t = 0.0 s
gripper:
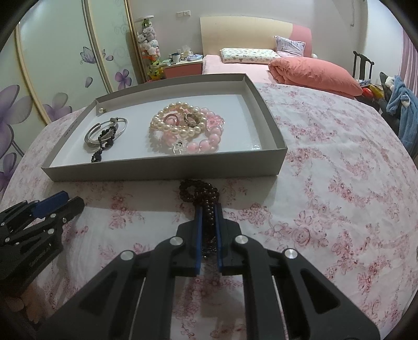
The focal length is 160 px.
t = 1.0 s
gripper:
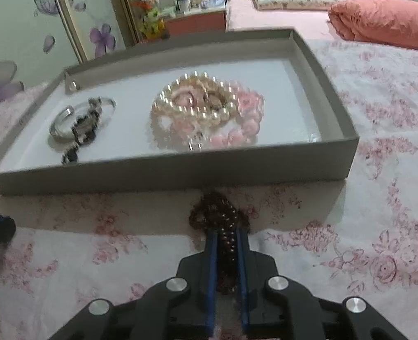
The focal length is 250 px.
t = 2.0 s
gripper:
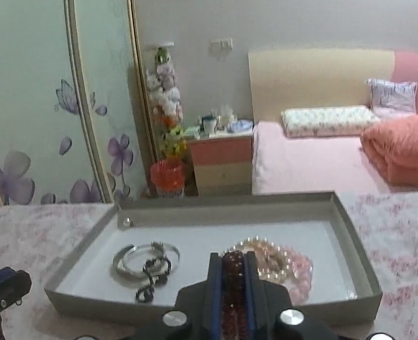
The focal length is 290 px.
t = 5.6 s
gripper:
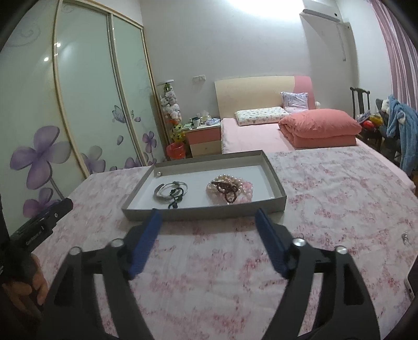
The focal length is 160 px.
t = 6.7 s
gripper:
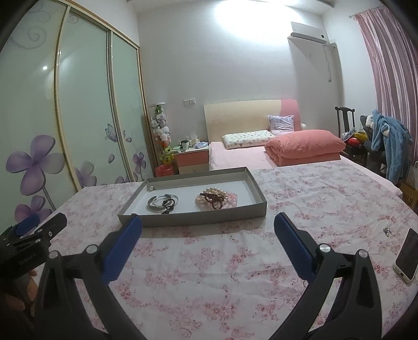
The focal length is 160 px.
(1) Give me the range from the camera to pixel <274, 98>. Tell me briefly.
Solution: Approximately 215.2cm.
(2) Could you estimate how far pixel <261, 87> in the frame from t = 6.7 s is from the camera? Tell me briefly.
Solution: It's 210.4cm away.
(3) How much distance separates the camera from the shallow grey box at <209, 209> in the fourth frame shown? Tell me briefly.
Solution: 26.8cm.
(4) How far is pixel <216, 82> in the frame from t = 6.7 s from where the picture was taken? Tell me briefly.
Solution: That's 211.1cm.
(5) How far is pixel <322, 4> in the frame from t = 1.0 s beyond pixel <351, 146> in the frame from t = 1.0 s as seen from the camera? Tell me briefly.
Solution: About 116.7cm.
